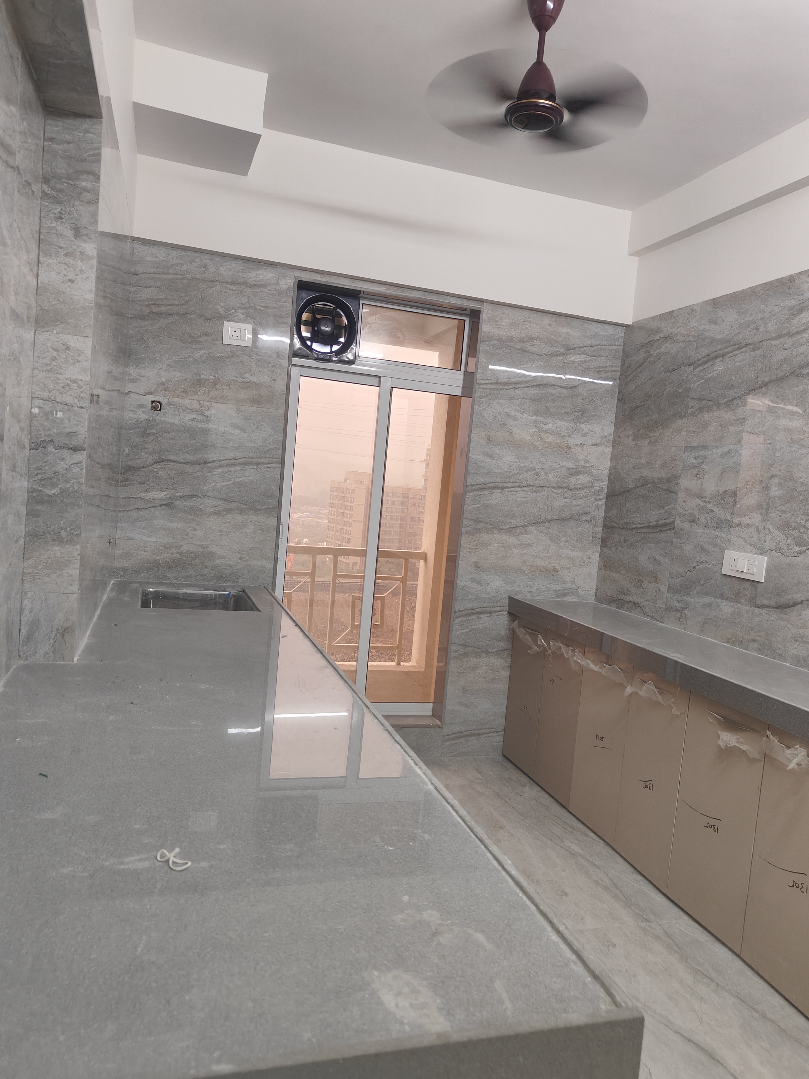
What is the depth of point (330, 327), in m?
3.348
